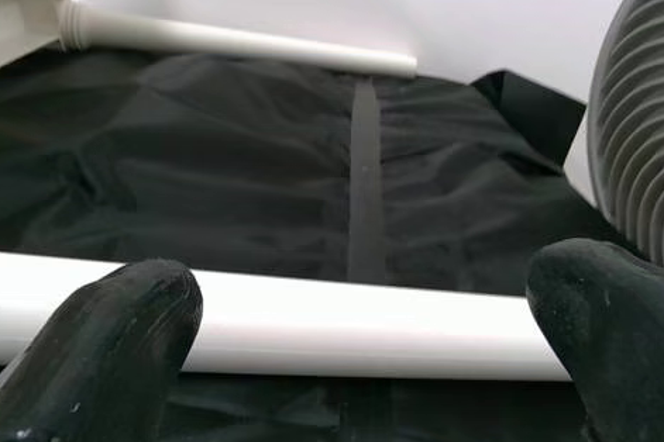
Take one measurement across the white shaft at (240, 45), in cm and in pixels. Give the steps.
Actual span ≈ 37.5 cm
Opposite edges: (60, 23), (414, 67)
Span in the image = √((414 - 60)² + (67 - 23)²) = 357 px
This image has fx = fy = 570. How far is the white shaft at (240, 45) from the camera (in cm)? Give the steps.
Distance = focal length · actual span / span in the image = 570 · 37.5 / 357 = 59.9 cm
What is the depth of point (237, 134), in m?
0.385
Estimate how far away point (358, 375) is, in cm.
19.4
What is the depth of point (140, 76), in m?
0.463
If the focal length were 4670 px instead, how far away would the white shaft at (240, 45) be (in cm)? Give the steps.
Distance = focal length · actual span / span in the image = 4670 · 37.5 / 357 = 490.5 cm
